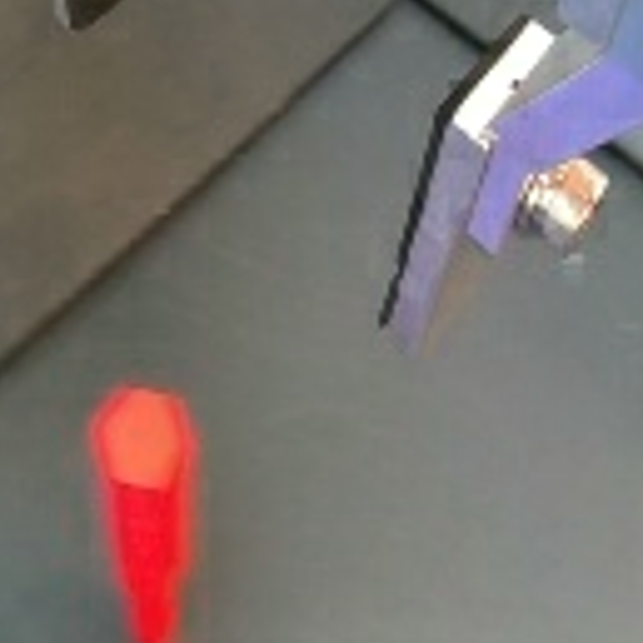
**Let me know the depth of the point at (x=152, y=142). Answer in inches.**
13.3 in.

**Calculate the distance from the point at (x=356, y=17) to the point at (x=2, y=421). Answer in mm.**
242 mm.

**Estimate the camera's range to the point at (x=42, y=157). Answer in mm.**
304 mm.

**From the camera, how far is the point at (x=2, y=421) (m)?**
0.294 m.

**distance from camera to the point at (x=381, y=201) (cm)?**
37.4 cm.

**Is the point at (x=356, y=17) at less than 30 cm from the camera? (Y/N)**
N.

